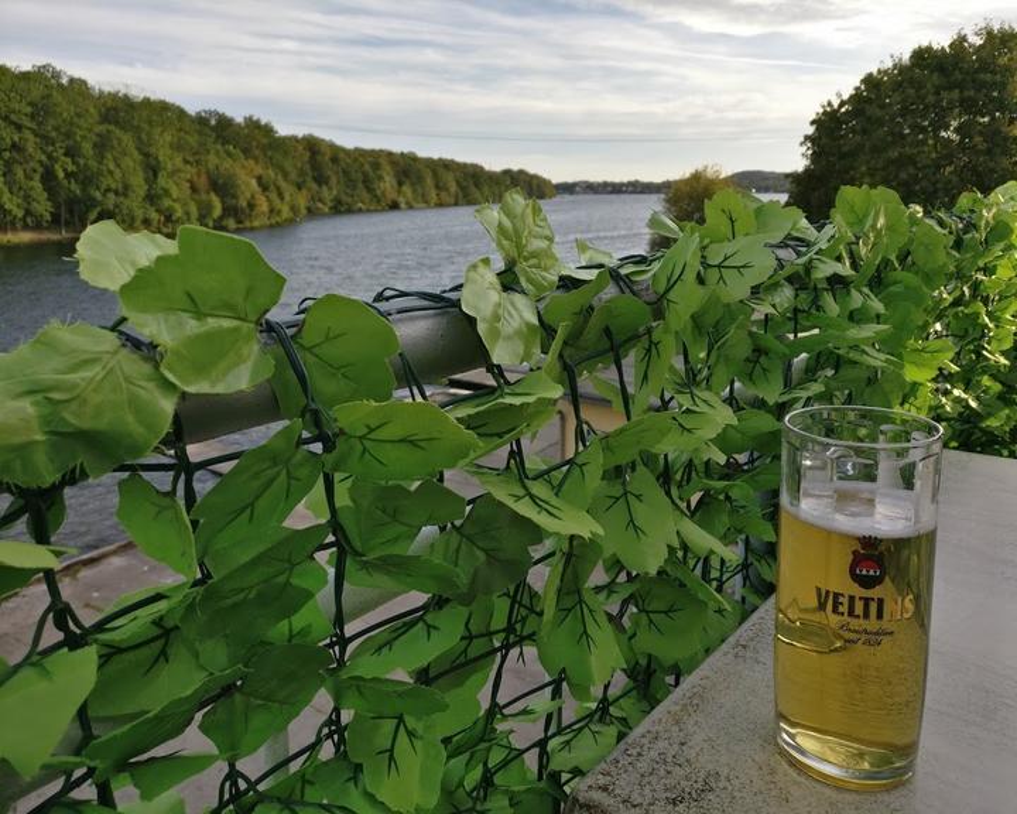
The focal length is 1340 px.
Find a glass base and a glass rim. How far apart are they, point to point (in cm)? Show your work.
Glass base: pixel (843, 761), depth: about 57.5 cm
Glass rim: pixel (866, 444), depth: about 56.3 cm
Difference in the image plane: about 13.6 cm
Depth difference = 57.5 - 56.3 = 1.2 cm
Total distance = sqrt(difference in the image plane^2 + depth difference^2) = sqrt(13.6^2 + 1.2^2) = 13.7 cm
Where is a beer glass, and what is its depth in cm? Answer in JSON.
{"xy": [853, 590], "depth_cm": 55.7}
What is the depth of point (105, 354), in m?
0.42
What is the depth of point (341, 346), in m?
0.47
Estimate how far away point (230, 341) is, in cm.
44.3
